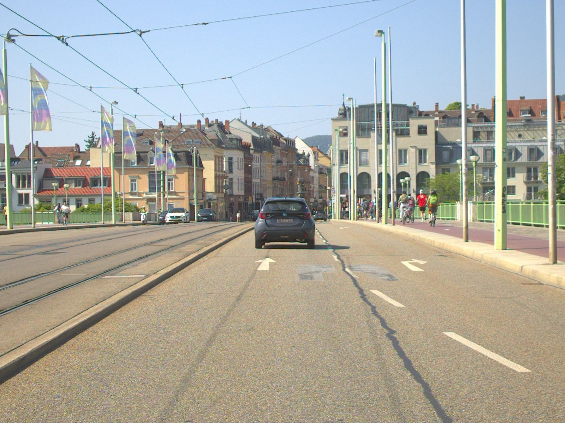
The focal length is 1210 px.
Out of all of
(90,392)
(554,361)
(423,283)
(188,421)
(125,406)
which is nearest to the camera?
(188,421)

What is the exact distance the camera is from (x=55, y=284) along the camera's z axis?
1959cm

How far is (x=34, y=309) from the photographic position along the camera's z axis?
15144mm

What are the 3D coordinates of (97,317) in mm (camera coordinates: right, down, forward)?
(-2142, 1229, 14025)

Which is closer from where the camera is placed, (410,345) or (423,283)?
(410,345)

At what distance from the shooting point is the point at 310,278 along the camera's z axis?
21.9m

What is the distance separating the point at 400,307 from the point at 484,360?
204 inches

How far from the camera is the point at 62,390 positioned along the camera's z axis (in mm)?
9401

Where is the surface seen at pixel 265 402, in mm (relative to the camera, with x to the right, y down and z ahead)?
(-123, 1406, 8954)

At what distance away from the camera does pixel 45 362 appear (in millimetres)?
10882

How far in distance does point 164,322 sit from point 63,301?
2538 millimetres

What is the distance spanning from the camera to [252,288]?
1956 centimetres

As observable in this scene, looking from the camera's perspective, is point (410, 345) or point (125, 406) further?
point (410, 345)

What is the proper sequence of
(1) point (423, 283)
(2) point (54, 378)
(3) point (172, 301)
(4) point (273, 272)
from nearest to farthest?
(2) point (54, 378)
(3) point (172, 301)
(1) point (423, 283)
(4) point (273, 272)

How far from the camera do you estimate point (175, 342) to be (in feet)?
40.4

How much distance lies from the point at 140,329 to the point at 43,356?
9.04 feet

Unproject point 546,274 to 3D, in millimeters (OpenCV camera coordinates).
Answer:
(4627, 1095, 21256)

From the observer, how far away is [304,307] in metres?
16.2

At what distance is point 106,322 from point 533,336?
489cm

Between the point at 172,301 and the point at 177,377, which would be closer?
the point at 177,377

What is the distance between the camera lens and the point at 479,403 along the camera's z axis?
887cm

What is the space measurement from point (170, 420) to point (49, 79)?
67571mm

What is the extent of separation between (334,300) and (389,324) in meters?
3.13
